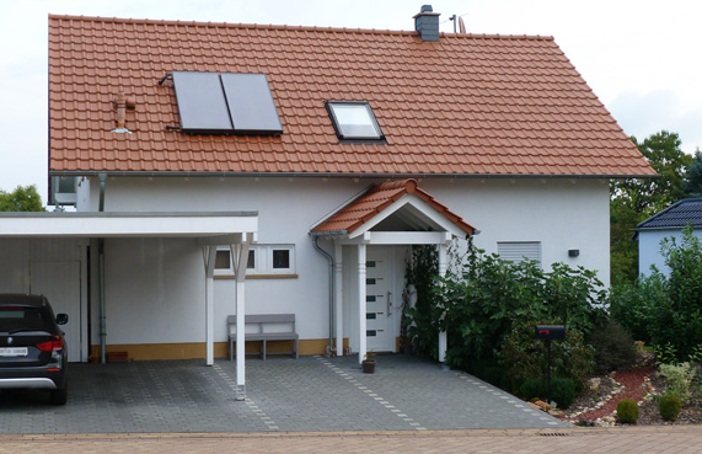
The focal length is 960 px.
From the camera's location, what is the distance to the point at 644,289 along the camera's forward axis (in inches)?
745

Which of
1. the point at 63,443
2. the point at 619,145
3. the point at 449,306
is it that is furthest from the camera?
the point at 619,145

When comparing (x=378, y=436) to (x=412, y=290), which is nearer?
(x=378, y=436)

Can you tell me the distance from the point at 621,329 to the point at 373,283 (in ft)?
16.0

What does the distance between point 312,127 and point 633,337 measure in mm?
7749

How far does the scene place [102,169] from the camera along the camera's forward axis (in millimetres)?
17225

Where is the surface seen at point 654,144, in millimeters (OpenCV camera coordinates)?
(18596, -5044, 58958)

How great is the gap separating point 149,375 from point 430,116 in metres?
8.20

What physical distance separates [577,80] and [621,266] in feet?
75.3

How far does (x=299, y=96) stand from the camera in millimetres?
20275

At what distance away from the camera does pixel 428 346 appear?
1829 centimetres

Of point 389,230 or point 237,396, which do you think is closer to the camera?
point 237,396

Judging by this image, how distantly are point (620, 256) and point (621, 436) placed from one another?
34228mm

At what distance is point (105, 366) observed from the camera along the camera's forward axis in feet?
57.8

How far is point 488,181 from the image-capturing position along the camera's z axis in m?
19.8

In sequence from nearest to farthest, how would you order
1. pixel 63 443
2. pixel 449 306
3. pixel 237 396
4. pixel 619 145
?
1. pixel 63 443
2. pixel 237 396
3. pixel 449 306
4. pixel 619 145

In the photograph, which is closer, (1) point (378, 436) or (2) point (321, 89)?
(1) point (378, 436)

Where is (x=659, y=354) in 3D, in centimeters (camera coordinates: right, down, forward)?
(563, 233, 1754)

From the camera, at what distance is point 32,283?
708 inches

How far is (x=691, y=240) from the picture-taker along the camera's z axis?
59.4 ft

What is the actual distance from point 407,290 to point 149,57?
744 centimetres

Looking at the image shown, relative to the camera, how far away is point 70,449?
11.0m

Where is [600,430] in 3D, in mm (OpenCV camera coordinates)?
(3403, 2766, 13108)
